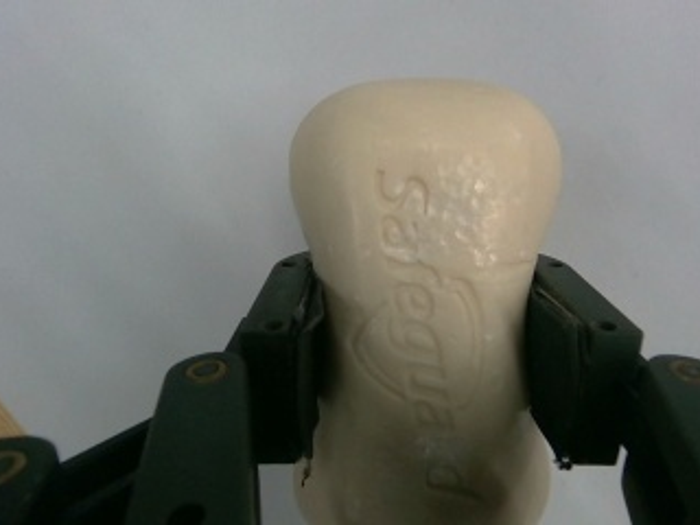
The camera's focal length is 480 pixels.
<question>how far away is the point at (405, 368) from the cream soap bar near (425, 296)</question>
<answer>roughly 13 millimeters</answer>
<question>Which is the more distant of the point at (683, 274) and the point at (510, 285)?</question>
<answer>the point at (683, 274)</answer>
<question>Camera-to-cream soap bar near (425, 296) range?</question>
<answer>roughly 78 millimeters</answer>
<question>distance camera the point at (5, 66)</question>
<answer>roughly 159 millimeters</answer>
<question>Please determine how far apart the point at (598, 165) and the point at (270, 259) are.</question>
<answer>roughly 112 millimeters</answer>
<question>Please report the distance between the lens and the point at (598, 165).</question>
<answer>roughly 152 millimeters</answer>
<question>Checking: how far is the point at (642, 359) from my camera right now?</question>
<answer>roughly 68 millimeters</answer>
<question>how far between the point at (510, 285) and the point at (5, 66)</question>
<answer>roughly 172 millimeters</answer>
